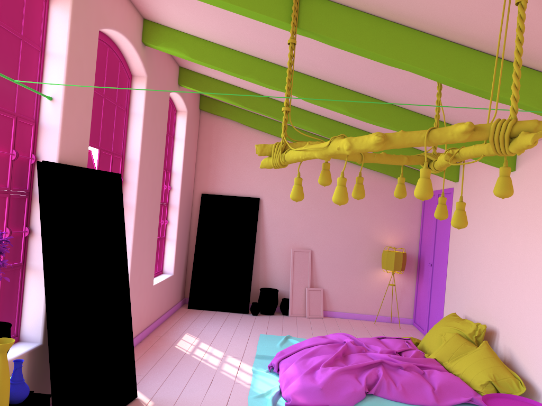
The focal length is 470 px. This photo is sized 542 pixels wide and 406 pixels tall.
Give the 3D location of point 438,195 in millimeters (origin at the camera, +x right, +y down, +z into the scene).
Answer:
(2922, -228, 8186)

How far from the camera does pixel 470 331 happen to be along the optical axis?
5.63m

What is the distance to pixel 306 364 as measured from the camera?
520 cm

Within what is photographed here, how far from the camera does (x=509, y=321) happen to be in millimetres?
5247

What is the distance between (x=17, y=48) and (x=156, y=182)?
328cm

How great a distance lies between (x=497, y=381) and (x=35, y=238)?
4551 mm

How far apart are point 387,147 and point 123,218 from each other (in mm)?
2977

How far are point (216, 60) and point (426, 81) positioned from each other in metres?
2.47

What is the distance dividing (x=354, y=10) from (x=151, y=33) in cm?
300

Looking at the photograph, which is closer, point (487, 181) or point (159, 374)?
point (159, 374)

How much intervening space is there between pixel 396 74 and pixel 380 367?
2.95 meters

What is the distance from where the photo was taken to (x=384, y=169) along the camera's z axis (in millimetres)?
9008

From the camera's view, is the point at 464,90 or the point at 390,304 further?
the point at 390,304

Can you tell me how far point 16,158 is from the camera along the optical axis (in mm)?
3586

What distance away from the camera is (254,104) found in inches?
290

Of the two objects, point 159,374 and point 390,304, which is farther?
point 390,304

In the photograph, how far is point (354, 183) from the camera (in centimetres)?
916

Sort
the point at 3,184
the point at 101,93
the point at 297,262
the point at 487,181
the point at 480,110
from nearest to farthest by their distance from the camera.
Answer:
the point at 3,184
the point at 480,110
the point at 101,93
the point at 487,181
the point at 297,262

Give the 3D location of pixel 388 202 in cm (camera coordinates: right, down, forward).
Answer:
(228, -11, 913)

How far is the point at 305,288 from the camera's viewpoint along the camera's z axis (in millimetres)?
9024

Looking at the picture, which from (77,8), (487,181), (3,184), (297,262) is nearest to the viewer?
(3,184)

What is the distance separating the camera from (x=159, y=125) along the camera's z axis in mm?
6626

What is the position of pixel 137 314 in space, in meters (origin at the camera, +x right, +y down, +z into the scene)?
(-1.80, 1.44, 6.34)
